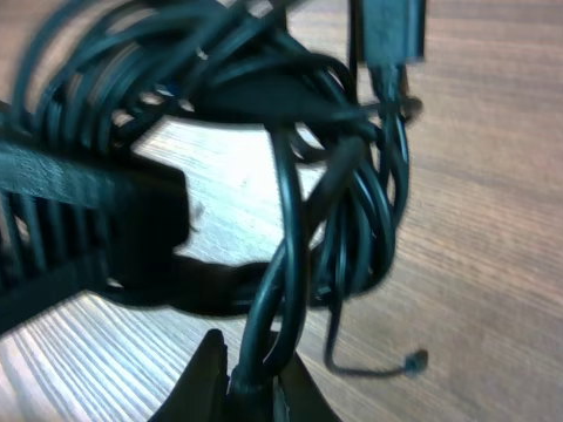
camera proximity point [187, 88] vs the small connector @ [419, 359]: point [187, 88]
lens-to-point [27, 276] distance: 7.7 cm
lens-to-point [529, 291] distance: 19.7 cm
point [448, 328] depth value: 20.7 cm
